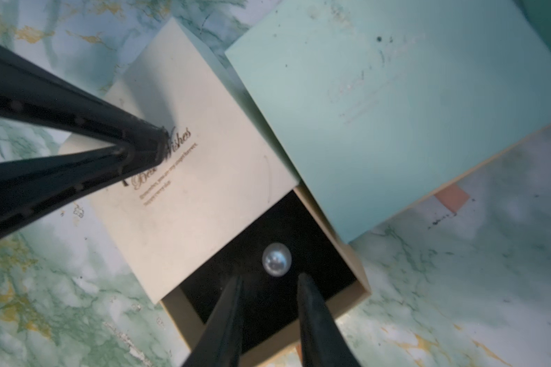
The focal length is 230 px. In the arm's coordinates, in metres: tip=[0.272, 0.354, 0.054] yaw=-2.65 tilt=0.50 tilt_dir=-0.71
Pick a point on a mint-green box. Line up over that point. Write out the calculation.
Mint-green box: pixel (405, 77)
Where the gripper would land: (269, 275)
Gap right in the picture ≈ 0.053 m
Gap up in the picture ≈ 0.080 m
Picture right, in the arm's axes = (cos(yaw), sin(yaw)) = (cos(-2.65), sin(-2.65)) = (-0.882, -0.472)
Picture up, in the arm's axes = (-sin(yaw), cos(yaw)) = (0.472, -0.882)
Move = gap right × picture right + gap up × picture up = 0.053 × (-0.882, -0.472) + 0.080 × (0.472, -0.882) = (-0.009, -0.096) m
Target = tip + move = (0.272, 0.354) + (-0.009, -0.096) = (0.263, 0.258) m
Length of the move = √((-0.009)² + (-0.096)²) = 0.096 m
Lined up already (within 0.02 m)? 0.096 ≥ 0.02, so no
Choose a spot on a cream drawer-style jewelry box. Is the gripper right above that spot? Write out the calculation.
Cream drawer-style jewelry box: pixel (207, 168)
Where the gripper would land: (269, 275)
Gap right in the picture ≈ -0.029 m
Gap up in the picture ≈ 0.046 m
Picture right, in the arm's axes = (cos(yaw), sin(yaw)) = (cos(-2.65), sin(-2.65)) = (-0.882, -0.472)
Picture up, in the arm's axes = (-sin(yaw), cos(yaw)) = (0.472, -0.882)
Move = gap right × picture right + gap up × picture up = -0.029 × (-0.882, -0.472) + 0.046 × (0.472, -0.882) = (0.047, -0.027) m
Target = tip + move = (0.272, 0.354) + (0.047, -0.027) = (0.319, 0.327) m
Length of the move = √(0.047² + (-0.027)²) = 0.054 m
Lined up (within 0.02 m)? 0.054 ≥ 0.02, so no
